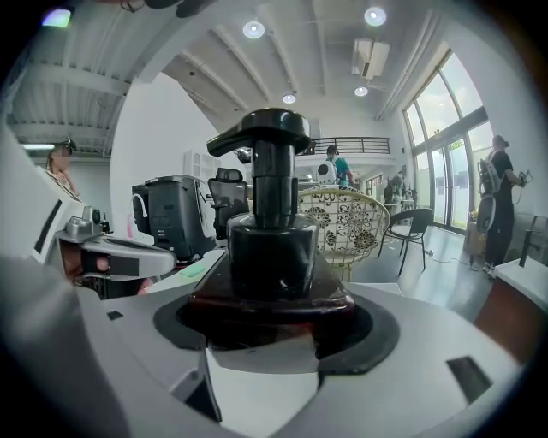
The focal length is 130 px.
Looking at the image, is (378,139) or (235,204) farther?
(378,139)

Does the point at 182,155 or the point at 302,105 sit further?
the point at 302,105

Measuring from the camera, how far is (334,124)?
437.9 centimetres

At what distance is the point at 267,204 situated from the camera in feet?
0.275

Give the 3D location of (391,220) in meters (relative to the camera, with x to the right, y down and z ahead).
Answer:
(1.250, 0.030, 1.072)

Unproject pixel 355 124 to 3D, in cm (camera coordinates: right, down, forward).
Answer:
(342.9, -384.2, 409.2)

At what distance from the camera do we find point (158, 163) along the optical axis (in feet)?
5.739

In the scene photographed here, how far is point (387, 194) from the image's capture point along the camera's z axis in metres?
3.595

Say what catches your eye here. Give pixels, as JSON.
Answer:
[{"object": "dark pump bottle", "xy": [269, 230]}]

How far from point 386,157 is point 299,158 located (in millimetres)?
3703

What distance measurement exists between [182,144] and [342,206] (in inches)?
126.18

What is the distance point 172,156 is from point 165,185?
4.941 ft

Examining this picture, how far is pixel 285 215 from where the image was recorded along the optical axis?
0.084m

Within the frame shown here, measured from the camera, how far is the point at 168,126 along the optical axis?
1785 mm

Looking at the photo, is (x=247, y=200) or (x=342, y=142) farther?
(x=342, y=142)

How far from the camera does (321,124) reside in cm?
453.4

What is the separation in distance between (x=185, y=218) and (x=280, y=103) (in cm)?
605.9

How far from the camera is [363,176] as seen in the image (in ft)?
15.686
